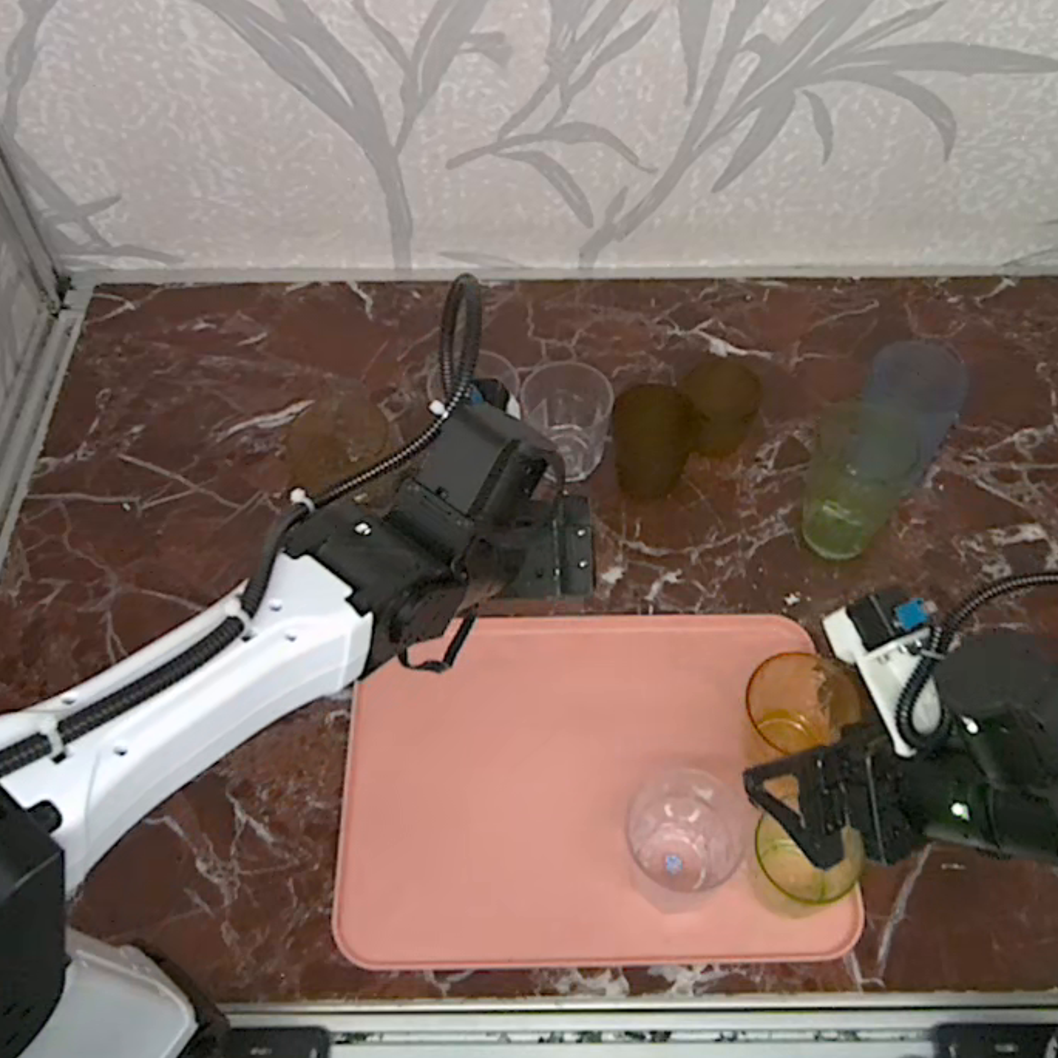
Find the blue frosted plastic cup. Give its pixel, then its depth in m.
(915, 394), 1.007 m
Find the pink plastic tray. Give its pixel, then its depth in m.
(481, 822), 0.856 m
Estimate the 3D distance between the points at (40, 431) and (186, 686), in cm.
72.2
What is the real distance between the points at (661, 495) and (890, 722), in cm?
42.7
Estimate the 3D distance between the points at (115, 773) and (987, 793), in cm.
44.3
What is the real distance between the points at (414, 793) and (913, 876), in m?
0.377
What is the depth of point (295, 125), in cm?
113.7
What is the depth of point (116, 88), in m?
1.099
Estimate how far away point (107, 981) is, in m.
0.554
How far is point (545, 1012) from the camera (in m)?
0.802
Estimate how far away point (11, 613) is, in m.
0.988
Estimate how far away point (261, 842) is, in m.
0.861
